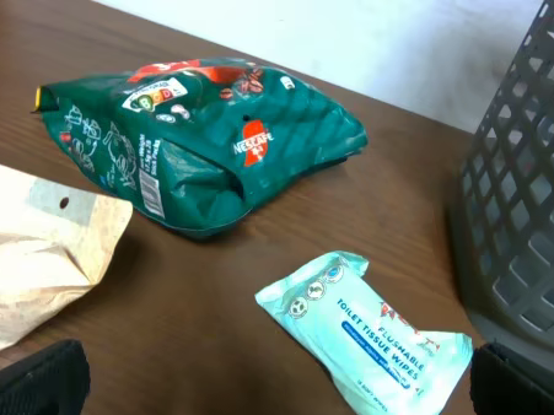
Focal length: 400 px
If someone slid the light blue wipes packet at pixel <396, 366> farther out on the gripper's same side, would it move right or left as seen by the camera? right
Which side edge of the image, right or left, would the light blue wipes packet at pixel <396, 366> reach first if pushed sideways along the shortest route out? right
